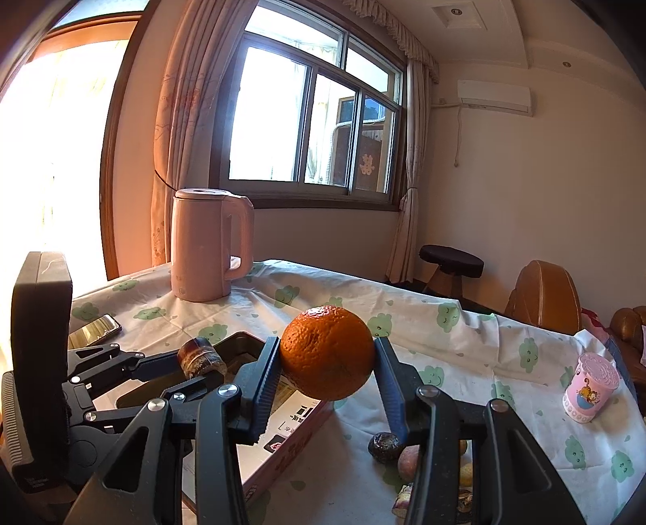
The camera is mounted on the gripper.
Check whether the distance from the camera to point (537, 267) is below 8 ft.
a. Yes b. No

a.

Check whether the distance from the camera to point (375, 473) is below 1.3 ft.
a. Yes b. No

a.

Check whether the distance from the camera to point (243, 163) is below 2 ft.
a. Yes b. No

b.

